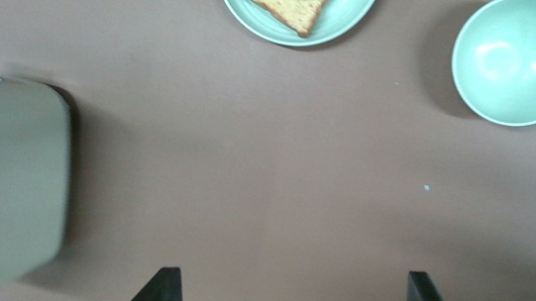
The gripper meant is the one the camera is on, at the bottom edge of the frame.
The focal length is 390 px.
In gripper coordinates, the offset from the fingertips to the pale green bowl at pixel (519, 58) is two hundred thirty-nine millimetres right, one hundred thirty-eight millimetres up and two hundred eighty-five millimetres forward.
